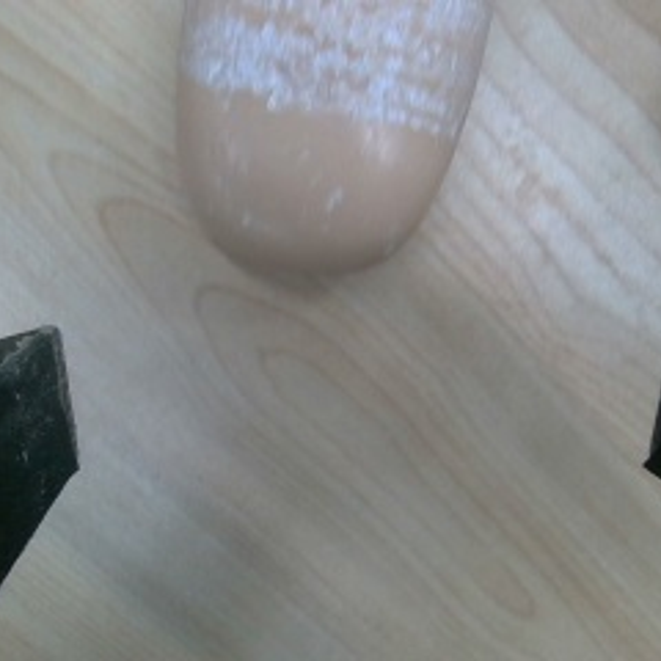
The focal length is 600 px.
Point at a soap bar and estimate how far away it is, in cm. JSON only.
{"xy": [331, 125], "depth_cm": 10.5}
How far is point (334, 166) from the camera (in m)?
0.108
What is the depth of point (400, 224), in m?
0.118
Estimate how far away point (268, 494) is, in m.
0.156
